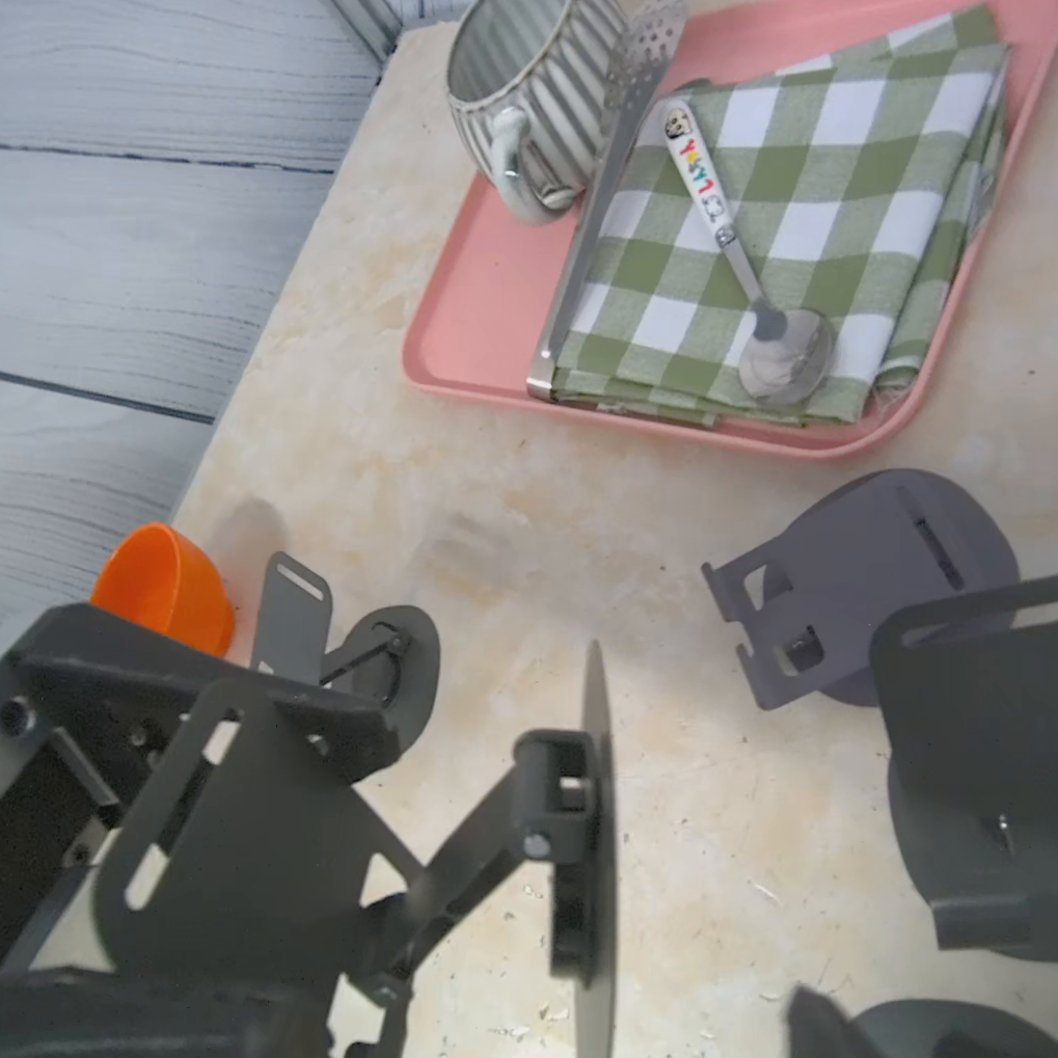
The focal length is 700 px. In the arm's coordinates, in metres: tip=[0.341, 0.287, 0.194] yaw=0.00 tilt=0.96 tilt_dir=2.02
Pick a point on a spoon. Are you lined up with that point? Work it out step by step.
Spoon: at (780, 343)
Going straight down, the gripper lands at: (833, 950)
Error right in the picture ≈ 0.012 m (measured in the arm's xy plane; from this camera angle, the point appears left of the landing spot)
Error up in the picture ≈ 0.216 m
Picture right, in the arm's axes = (cos(yaw), sin(yaw)) = (cos(0.00), sin(0.00)) = (1.000, 0.000)
Picture up, in the arm's axes = (-sin(yaw), cos(yaw)) = (0.000, 1.000)
Move = error right · picture right + error up · picture up = 0.012 · (1.000, 0.000) + 0.216 · (0.000, 1.000) = (0.012, 0.216) m
Target = tip + move = (0.341, 0.287) + (0.012, 0.216) = (0.353, 0.503) m
Distance to move = √(0.012² + 0.216²) = 0.216 m
Lined up (within 0.02 m)? 0.216 ≥ 0.02, so no
